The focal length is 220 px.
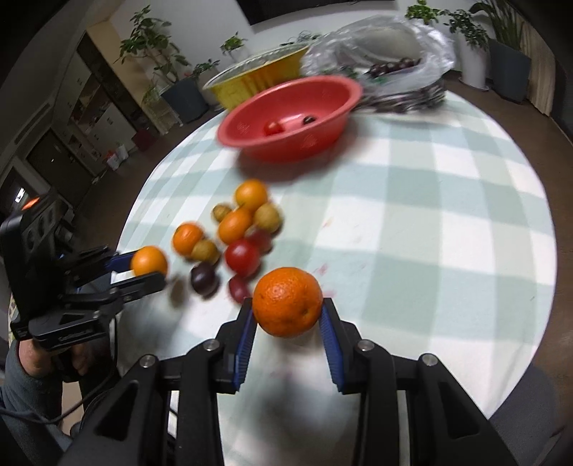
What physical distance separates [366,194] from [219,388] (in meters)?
0.192

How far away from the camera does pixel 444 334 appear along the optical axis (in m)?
0.114

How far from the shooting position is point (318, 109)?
11.31 inches

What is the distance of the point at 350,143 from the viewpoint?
0.240m

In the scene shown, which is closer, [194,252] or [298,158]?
[194,252]

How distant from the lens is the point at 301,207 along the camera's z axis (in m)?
0.213

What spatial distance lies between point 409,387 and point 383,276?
99 mm

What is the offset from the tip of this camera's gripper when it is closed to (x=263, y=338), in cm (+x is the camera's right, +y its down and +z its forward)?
(-1.9, 3.3, 3.0)

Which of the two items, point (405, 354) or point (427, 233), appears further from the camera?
point (427, 233)

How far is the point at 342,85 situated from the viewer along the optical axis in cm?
22.7

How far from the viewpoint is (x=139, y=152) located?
2.569m

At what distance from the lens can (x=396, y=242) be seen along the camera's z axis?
6.33 inches

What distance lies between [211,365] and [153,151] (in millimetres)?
3012

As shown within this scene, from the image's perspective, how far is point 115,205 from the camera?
1.885 metres

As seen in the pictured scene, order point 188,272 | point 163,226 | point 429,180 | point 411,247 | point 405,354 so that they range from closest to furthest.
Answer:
1. point 405,354
2. point 411,247
3. point 429,180
4. point 188,272
5. point 163,226

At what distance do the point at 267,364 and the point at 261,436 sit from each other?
5.9 cm

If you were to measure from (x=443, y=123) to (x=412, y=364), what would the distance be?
31.1cm

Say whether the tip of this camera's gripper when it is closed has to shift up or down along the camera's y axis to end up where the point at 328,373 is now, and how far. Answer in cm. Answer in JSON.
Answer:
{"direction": "down", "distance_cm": 4.8}

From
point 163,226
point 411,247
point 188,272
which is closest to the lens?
point 411,247

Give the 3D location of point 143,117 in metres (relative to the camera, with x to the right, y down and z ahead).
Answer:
(-2.042, -1.872, 2.217)

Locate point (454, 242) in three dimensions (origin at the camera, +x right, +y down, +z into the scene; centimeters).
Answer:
(13.7, -0.5, 14.1)

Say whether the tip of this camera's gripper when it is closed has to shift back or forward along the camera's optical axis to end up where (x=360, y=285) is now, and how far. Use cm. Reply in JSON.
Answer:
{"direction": "forward", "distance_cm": 2.6}

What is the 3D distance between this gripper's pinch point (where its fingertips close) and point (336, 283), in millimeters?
50

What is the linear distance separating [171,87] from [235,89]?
2318mm

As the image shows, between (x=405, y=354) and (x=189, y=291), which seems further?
(x=189, y=291)

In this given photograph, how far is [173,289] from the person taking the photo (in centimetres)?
21.9

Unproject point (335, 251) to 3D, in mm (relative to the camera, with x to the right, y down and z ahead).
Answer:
(40, 2, 176)
